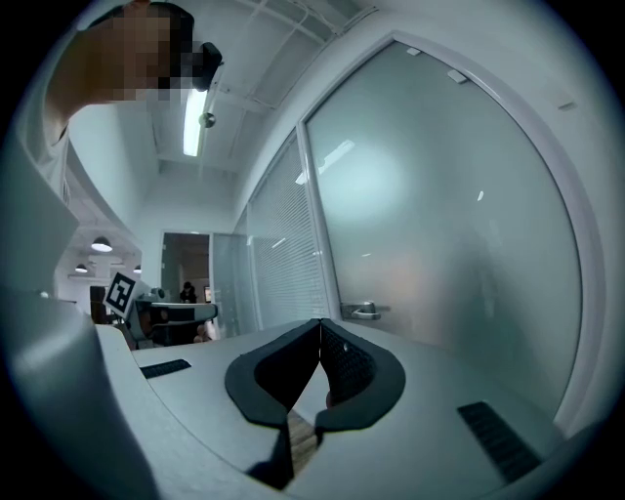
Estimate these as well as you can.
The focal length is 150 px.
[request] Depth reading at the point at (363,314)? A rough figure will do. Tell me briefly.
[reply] I'd estimate 0.5 meters.
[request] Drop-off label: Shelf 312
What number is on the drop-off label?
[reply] Shelf 312
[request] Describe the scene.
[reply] A wide fisheye view shows a pale gripper with dark, curved jaws in front of a large frosted glass door with a metal handle. To the left, a white corridor leads to a room with hanging lamps, and a black-and-white square marker is visible. Part of a person, with the face pixelated, appears at the upper left.
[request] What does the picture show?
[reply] A gripper with dark jaws is in front of a frosted glass door in a white indoor space.
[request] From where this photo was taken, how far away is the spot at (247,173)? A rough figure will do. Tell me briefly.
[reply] It's about 1.9 meters away.
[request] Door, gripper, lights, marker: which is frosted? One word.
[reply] Door
